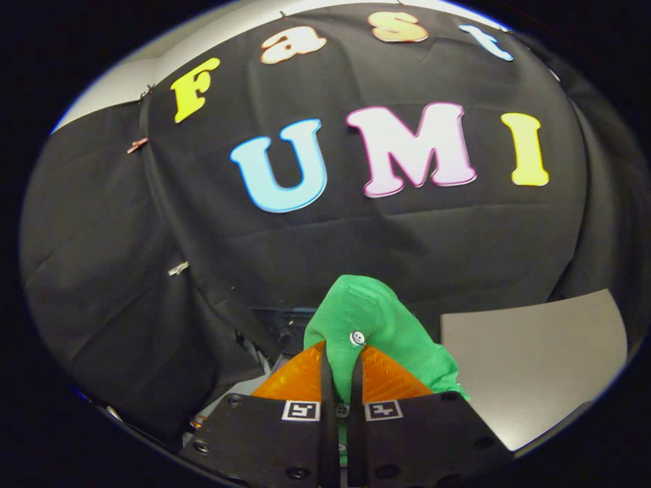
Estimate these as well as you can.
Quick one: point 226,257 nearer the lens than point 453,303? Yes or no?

No

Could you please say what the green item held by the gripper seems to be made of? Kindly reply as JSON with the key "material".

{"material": "fabric"}

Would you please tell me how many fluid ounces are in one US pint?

16 fluid ounces

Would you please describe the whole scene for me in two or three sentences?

A gripper with orange fingertips is holding a piece of green cloth with a white button on it. Behind it hangs a black backdrop with colourful letters spelling "Fast UMI". A plain pale panel stands at the lower right.

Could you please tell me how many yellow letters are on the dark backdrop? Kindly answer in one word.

Two

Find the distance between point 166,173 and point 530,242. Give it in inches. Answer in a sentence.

In the real scene, point 166,173 and point 530,242 are separated by 60.8 in, point to point.

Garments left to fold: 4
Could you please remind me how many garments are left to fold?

4 garments

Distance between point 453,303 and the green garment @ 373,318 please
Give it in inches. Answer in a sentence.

The actual distance between point 453,303 and the green garment @ 373,318 is close to 32.1 in.

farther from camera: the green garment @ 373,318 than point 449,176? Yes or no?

No

